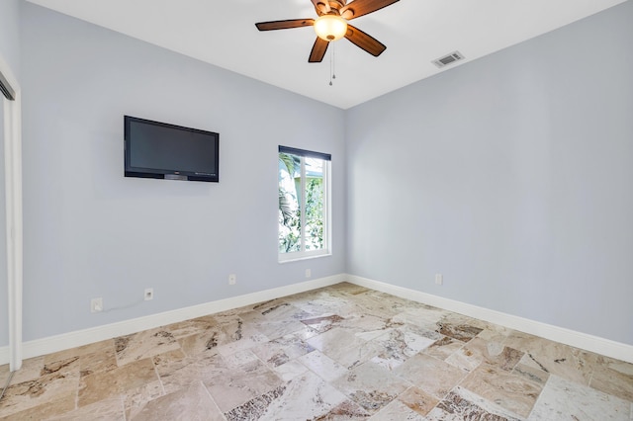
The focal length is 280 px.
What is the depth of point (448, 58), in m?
3.109
